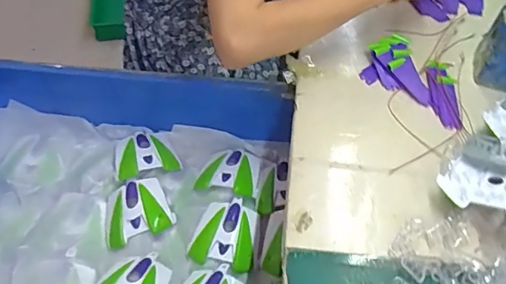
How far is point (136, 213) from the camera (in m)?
0.68
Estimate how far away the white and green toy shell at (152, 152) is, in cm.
75.0
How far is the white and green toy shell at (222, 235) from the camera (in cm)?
67.2
